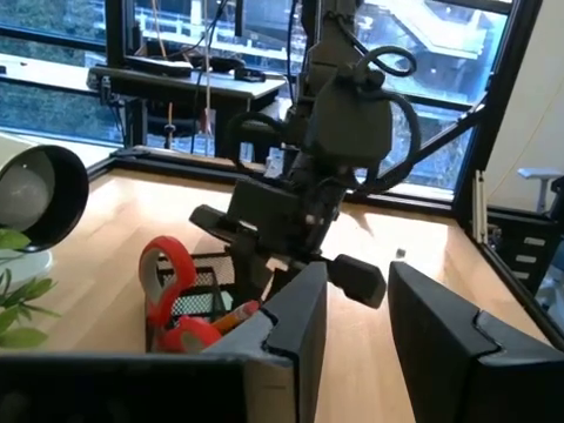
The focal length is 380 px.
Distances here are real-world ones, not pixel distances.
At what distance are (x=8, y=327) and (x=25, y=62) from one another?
8.184 ft

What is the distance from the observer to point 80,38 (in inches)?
117.75

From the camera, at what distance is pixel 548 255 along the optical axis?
81.0 cm

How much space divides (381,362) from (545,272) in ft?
2.204

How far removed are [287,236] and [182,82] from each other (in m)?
0.908

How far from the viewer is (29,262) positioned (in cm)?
46.3

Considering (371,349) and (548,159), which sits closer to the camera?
(371,349)

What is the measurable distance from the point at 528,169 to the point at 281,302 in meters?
2.426

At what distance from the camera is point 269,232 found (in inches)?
12.56

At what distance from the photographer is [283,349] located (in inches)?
2.39

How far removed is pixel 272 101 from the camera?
1.391 m

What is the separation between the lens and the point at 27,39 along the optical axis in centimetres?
300.7

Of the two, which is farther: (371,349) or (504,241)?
(504,241)

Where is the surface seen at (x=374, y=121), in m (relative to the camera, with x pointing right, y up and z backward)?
(0.072, 0.070, -0.289)

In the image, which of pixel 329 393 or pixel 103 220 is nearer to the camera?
pixel 329 393

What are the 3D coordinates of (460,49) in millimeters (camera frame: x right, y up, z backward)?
(1348, 1226, -2748)

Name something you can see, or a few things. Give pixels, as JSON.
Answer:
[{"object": "scissors", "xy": [168, 273]}]

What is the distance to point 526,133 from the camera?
2.549 metres
